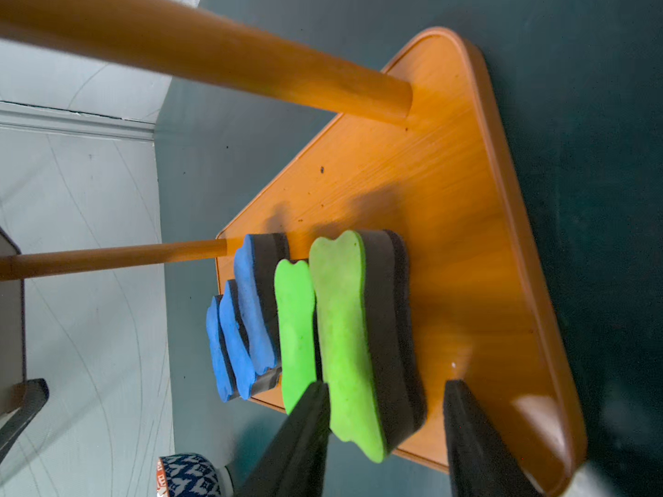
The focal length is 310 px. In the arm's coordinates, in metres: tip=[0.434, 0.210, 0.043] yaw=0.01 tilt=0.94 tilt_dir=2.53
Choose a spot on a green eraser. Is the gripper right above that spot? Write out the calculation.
Green eraser: pixel (295, 297)
Going straight down, the gripper lands at: (393, 406)
Offset right in the image ≈ -0.061 m
Offset up in the image ≈ 0.023 m
Image right, in the arm's axes = (cos(yaw), sin(yaw)) = (cos(0.01), sin(0.01)) = (1.000, 0.010)
Image up, in the arm's axes = (-sin(yaw), cos(yaw)) = (-0.010, 1.000)
Move = offset right * image right + offset up * image up = -0.061 * (1.000, 0.010) + 0.023 * (-0.010, 1.000) = (-0.061, 0.022) m
New position = tip + move = (0.434, 0.210) + (-0.061, 0.022) = (0.373, 0.232) m
Distance to move = sqrt((-0.061)^2 + 0.022^2) = 0.065 m
Lined up (within 0.02 m)? 0.065 >= 0.02, so no
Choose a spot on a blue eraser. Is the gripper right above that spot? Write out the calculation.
Blue eraser: pixel (264, 249)
Going straight down, the gripper lands at: (393, 406)
Offset right in the image ≈ -0.115 m
Offset up in the image ≈ 0.041 m
Image right, in the arm's axes = (cos(yaw), sin(yaw)) = (cos(0.01), sin(0.01)) = (1.000, 0.010)
Image up, in the arm's axes = (-sin(yaw), cos(yaw)) = (-0.010, 1.000)
Move = offset right * image right + offset up * image up = -0.115 * (1.000, 0.010) + 0.041 * (-0.010, 1.000) = (-0.115, 0.040) m
New position = tip + move = (0.434, 0.210) + (-0.115, 0.040) = (0.319, 0.250) m
Distance to move = sqrt((-0.115)^2 + 0.040^2) = 0.122 m
Lined up (within 0.02 m)? 0.122 >= 0.02, so no
